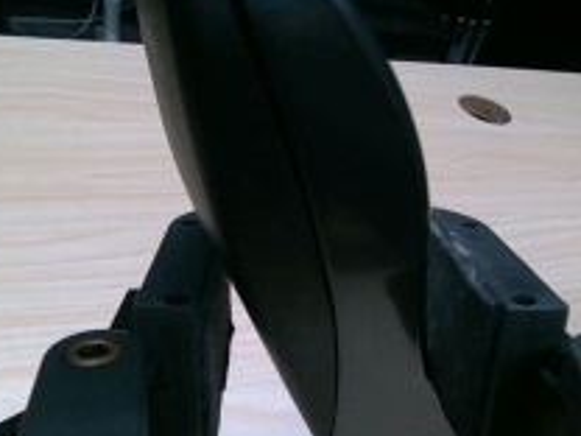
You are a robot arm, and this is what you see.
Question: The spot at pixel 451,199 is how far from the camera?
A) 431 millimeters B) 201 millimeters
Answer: A

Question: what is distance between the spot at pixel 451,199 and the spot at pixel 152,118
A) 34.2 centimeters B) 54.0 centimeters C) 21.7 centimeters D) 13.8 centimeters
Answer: C

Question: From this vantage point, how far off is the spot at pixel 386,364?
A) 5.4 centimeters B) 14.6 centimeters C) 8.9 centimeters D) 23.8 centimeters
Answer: C

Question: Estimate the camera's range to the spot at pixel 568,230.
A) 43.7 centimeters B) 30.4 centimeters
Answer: A

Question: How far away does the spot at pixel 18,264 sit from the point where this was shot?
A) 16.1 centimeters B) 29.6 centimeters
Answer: B

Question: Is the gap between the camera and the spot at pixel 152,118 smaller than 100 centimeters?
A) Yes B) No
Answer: A

